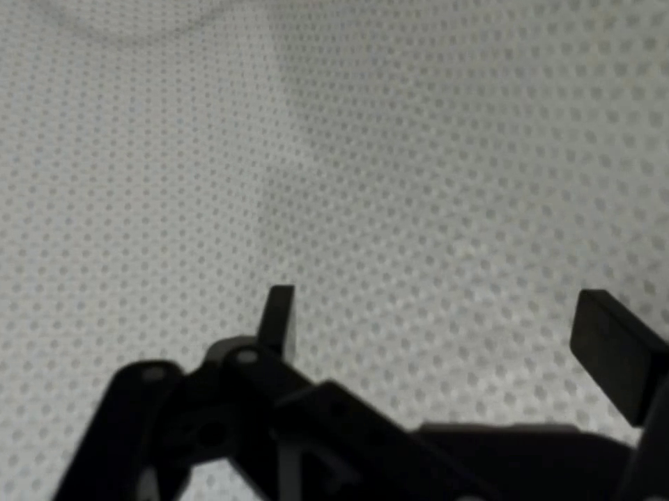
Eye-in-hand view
Give the depth of the point at x=617, y=465 relative to the camera. Use a full sentence. Answer: The camera's distance to the point at x=617, y=465 comes out to 3in.
what depth is the point at x=637, y=335 at
Use a full sentence. Answer: The estimated depth of the point at x=637, y=335 from the camera is 5in.
How far from the camera would you say the point at x=603, y=316 is? Tell me briefly. Answer: The point at x=603, y=316 lies at roughly 6in from the camera.
From where the camera sits, does the point at x=665, y=324 lie nearer than the point at x=622, y=457? Yes or no? Answer: No.
Report the depth value at the point at x=526, y=474. Use a full sentence. Answer: The image puts the point at x=526, y=474 at a depth of 3in.
distance the point at x=496, y=445 and the point at x=603, y=316
Tell me briefly. Answer: Straight-line distance, the point at x=496, y=445 to the point at x=603, y=316: 3in.
